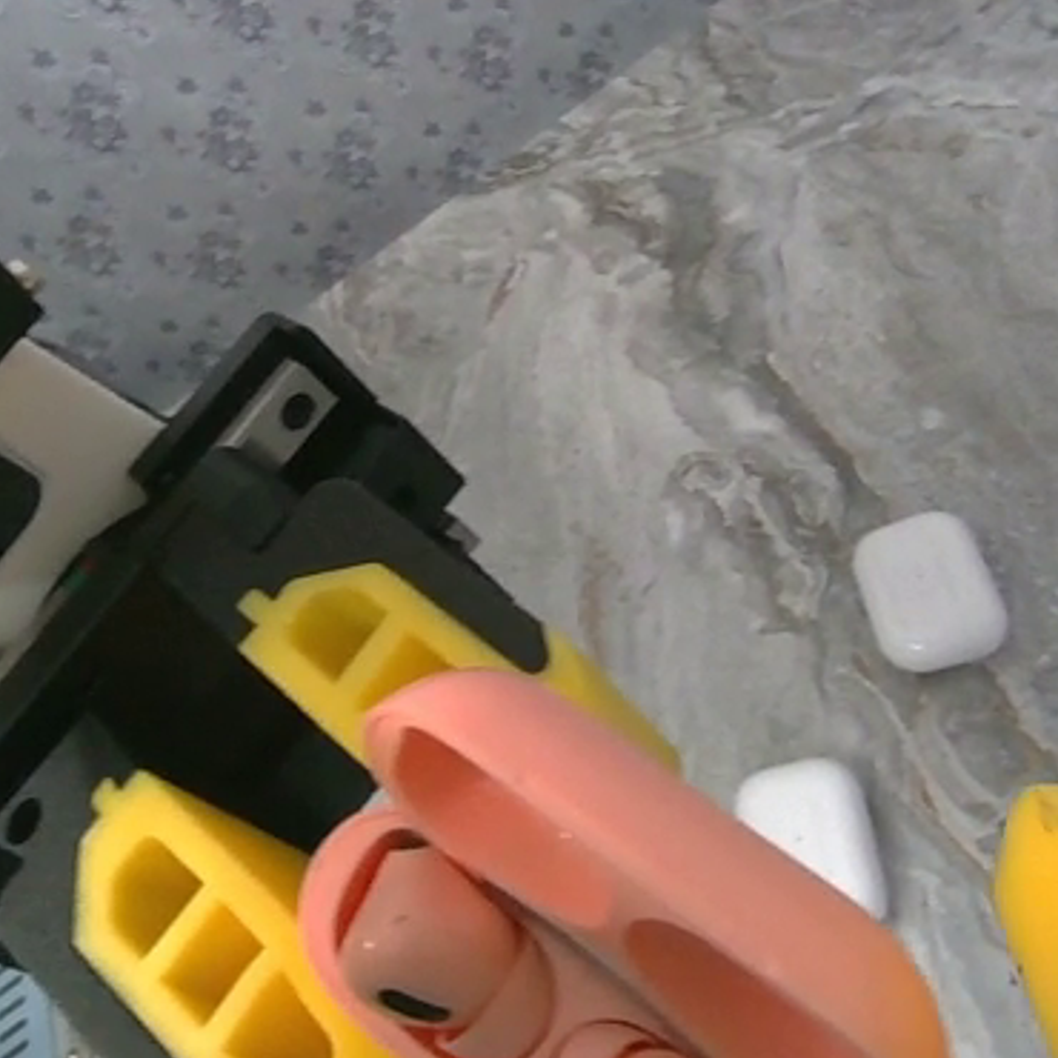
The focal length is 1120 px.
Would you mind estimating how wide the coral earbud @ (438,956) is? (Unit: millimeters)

about 13 mm

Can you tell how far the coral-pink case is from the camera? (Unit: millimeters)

about 93 mm

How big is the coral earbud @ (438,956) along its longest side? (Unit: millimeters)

about 21 mm

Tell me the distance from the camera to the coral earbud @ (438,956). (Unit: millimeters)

about 102 mm

